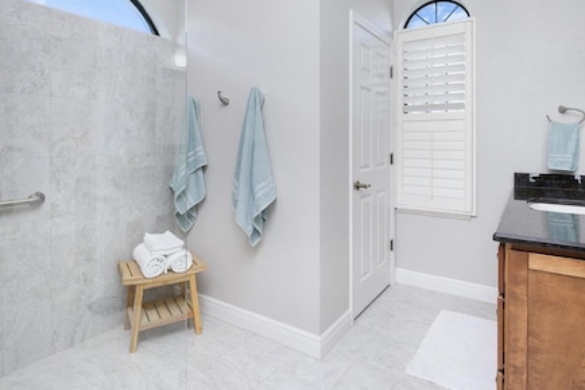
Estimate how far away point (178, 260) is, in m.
2.121
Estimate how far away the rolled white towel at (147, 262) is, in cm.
202.0
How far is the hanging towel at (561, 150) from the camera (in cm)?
237.9
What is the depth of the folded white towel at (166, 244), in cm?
210.2
